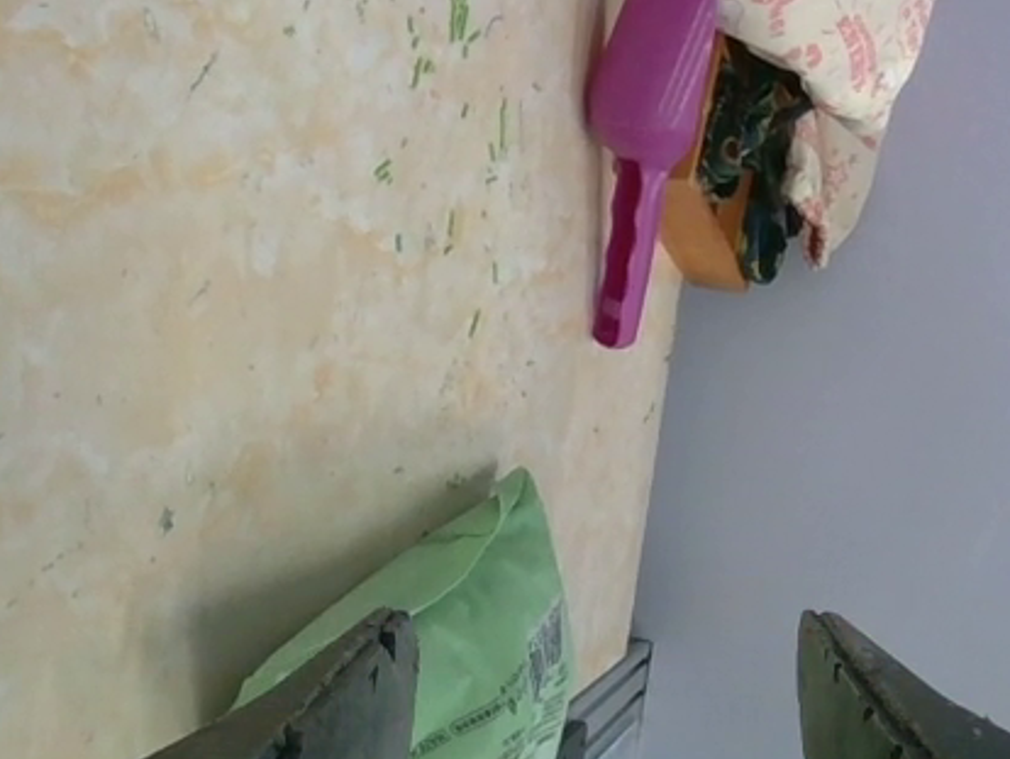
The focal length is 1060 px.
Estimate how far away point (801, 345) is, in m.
0.90
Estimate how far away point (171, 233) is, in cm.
27.7
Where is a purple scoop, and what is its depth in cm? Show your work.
Pixel: (650, 81)
Edges: (588, 124), (693, 142)
Apparent size = sqrt((693 - 588)^2 + (142 - 124)^2) = 107 px
Actual size ≈ 5.6 cm
Distance from the camera = focal length * actual size / apparent size = 1060 * 5.6 / 107 = 55.5 cm
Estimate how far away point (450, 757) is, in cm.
34.7
